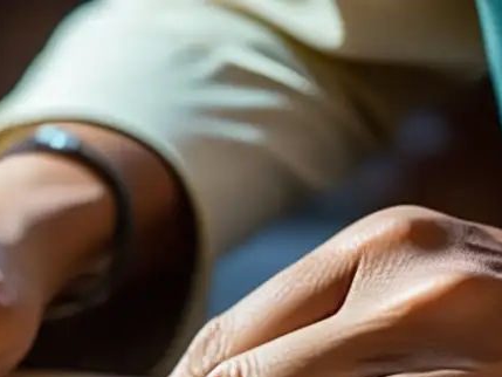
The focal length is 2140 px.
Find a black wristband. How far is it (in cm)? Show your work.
Position in the image: (121, 223)
Opposite edges: (66, 130), (103, 300)
Size in pixels = sqrt((103 - 66)^2 + (300 - 130)^2) = 174 px
True size: about 6.0 cm
Distance = focal length * true size / size in pixels = 2140 * 6.0 / 174 = 73.8 cm
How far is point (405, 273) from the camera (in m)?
0.566
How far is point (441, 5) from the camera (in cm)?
75.2
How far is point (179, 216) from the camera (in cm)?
76.0
